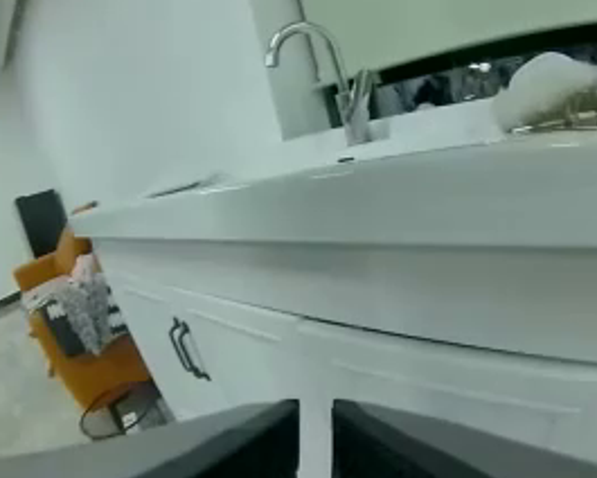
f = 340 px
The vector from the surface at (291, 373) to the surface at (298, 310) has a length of 107mm.
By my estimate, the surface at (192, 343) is 563mm from the camera.
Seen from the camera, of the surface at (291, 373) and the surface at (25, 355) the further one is the surface at (25, 355).
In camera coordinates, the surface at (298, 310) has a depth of 339mm.
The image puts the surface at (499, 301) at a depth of 200mm.
